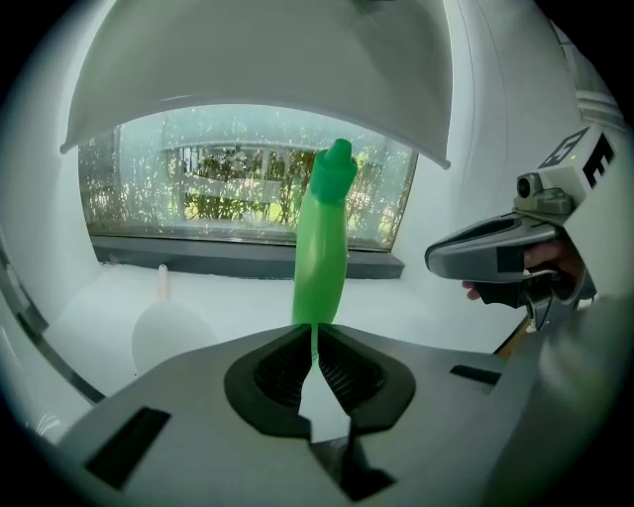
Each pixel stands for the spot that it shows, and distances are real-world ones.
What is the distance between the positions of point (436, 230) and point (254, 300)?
0.43 m

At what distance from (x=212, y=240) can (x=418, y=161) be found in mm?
586

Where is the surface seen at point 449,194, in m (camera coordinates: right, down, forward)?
(0.299, -0.131, 0.259)

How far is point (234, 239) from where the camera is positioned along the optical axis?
0.35 meters

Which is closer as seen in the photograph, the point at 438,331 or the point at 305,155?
the point at 438,331

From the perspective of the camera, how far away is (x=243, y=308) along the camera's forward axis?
244mm

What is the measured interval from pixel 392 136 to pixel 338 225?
0.20m

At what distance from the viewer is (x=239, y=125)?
0.981 feet

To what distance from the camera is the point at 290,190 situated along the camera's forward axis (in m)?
0.38

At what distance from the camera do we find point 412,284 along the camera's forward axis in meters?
0.35

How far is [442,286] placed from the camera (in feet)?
0.90

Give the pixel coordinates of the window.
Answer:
(219, 169)

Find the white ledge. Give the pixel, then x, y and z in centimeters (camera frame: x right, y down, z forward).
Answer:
(417,308), at (23.6, 13.0, 30.0)

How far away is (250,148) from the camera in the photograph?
1.086 feet

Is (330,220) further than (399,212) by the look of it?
No

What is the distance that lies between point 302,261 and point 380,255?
34.6 centimetres

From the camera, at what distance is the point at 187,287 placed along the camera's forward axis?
24.9 cm

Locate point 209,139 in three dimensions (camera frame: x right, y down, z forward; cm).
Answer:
(-29.9, -31.9, 30.6)
